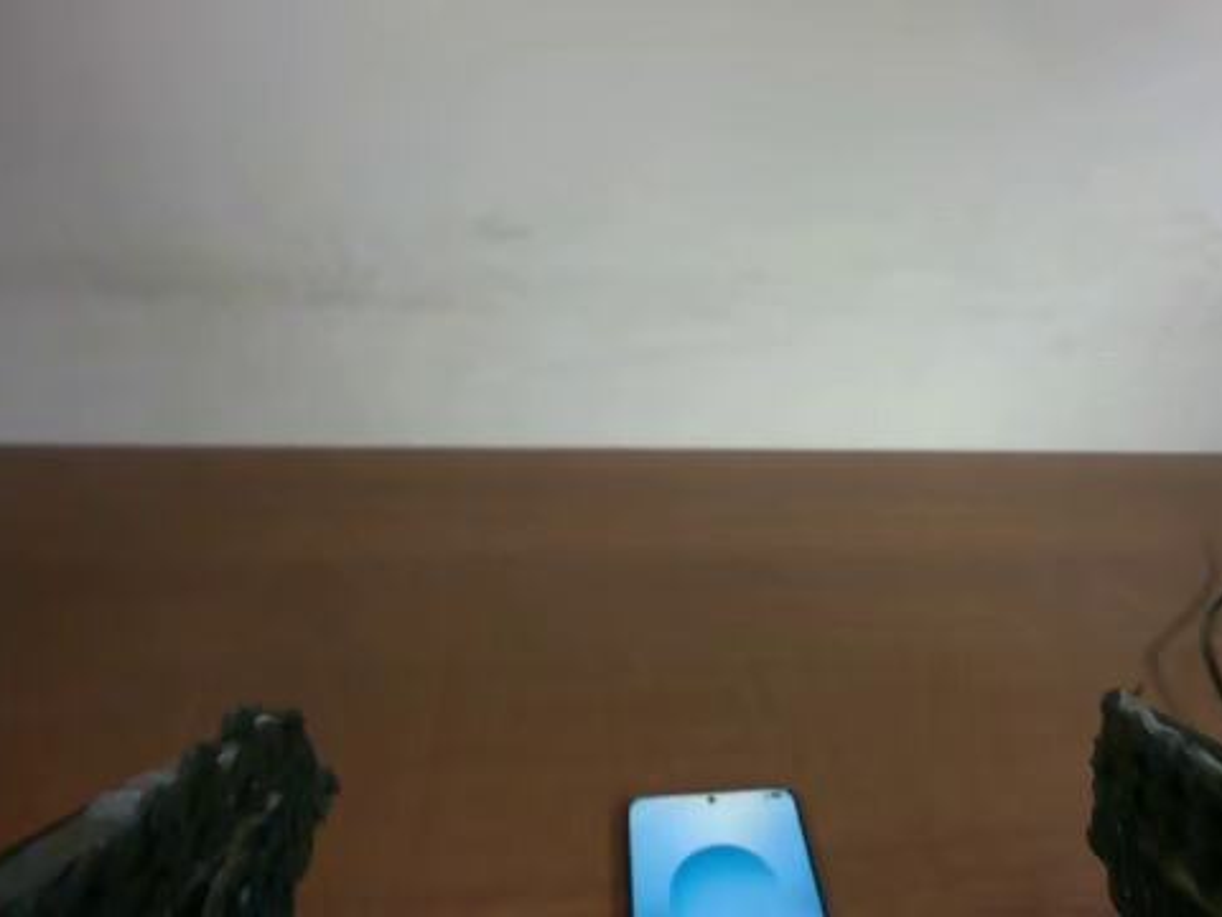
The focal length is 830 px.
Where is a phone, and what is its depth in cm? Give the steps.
Position in the image: (719, 841)
Edges: (630, 853), (808, 853)
Size in the image = 808 - 630 = 178 px
Actual size: about 7.4 cm
Depth = focal length * actual size / size in the image = 830 * 7.4 / 178 = 34.5 cm
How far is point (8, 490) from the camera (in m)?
0.543
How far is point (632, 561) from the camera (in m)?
0.524
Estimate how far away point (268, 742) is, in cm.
8.6
